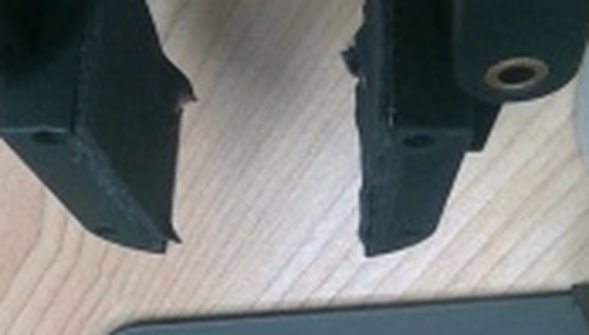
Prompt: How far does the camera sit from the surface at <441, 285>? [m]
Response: Around 0.142 m.

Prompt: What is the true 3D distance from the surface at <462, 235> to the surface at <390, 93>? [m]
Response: It's about 0.069 m.

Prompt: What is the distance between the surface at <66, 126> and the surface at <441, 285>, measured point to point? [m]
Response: Estimated: 0.091 m.

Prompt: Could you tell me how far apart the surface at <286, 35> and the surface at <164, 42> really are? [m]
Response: Straight line: 0.019 m.

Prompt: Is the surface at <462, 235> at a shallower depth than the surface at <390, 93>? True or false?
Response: false

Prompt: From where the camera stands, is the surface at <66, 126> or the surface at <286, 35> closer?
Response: The nearer one is the surface at <66, 126>.

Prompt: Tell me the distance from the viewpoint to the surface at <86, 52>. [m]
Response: 0.074 m, roughly.

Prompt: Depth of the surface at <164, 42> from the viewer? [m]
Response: Close to 0.120 m.

